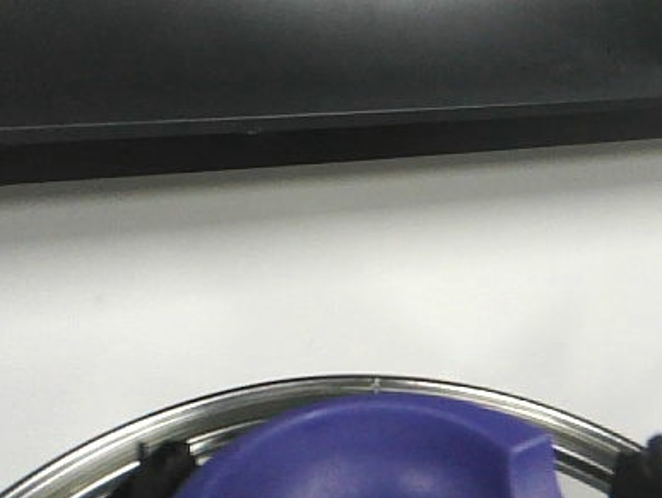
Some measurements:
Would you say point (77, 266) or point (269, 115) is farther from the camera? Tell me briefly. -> Point (77, 266), by depth.
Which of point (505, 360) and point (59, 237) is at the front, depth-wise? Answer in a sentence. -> Point (59, 237) is in front.
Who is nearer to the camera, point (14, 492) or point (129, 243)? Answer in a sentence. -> That would be point (14, 492).
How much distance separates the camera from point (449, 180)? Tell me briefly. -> Somewhere near 44.8 cm.
